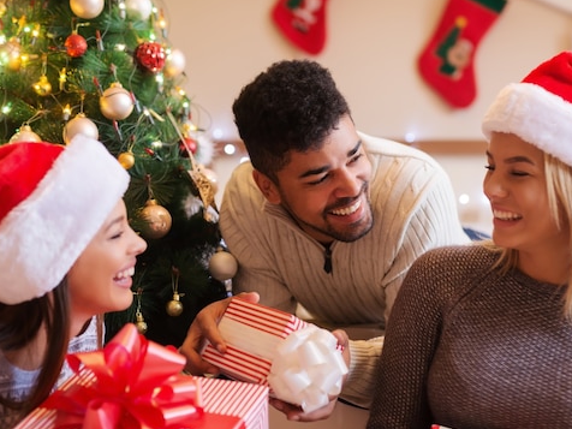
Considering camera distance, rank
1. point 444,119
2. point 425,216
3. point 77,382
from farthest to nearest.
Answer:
1. point 444,119
2. point 425,216
3. point 77,382

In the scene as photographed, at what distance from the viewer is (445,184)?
1554 millimetres

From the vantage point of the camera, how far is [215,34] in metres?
2.74

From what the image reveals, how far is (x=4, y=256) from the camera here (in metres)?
0.96

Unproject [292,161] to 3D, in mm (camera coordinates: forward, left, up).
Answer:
(1408, -14, 109)

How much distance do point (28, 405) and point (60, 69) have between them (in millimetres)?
853

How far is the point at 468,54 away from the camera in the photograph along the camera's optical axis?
2569mm

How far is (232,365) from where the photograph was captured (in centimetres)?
115

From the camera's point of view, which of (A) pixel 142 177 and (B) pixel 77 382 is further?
(A) pixel 142 177

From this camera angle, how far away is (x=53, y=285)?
1.02m

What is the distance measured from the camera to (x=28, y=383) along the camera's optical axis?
1076mm

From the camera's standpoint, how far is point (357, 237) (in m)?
1.50

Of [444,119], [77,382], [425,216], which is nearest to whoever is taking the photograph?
[77,382]

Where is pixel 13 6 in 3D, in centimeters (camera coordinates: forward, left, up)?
(165, 64, 49)

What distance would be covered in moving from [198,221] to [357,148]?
504mm

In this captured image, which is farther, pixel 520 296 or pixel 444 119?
pixel 444 119

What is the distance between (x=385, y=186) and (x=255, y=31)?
1.40m

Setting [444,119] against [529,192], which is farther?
[444,119]

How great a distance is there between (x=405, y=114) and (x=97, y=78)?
1443 millimetres

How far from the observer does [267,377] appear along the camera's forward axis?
3.61ft

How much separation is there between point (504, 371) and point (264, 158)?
2.19 feet

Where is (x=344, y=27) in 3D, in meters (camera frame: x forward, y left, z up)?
(2.66, -0.23, 0.73)

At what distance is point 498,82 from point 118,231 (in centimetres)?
193
